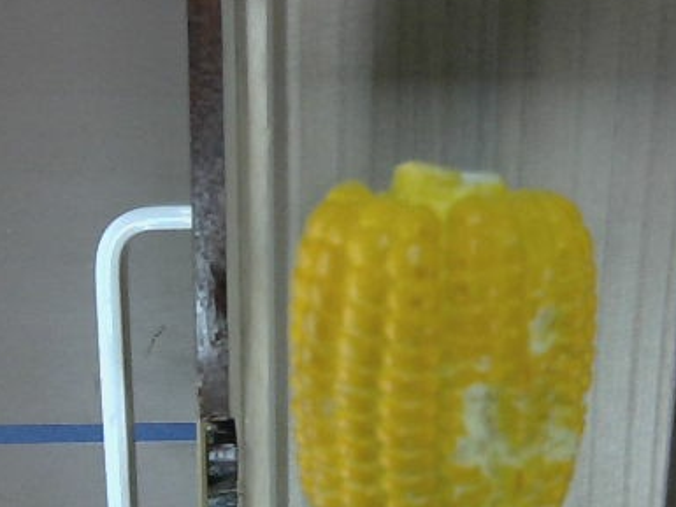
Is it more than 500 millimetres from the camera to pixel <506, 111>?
No
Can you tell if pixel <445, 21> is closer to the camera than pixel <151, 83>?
Yes
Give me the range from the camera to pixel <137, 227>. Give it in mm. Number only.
407
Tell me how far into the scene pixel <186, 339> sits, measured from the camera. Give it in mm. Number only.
418
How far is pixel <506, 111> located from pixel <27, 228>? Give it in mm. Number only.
245
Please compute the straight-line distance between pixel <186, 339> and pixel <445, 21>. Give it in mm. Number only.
216
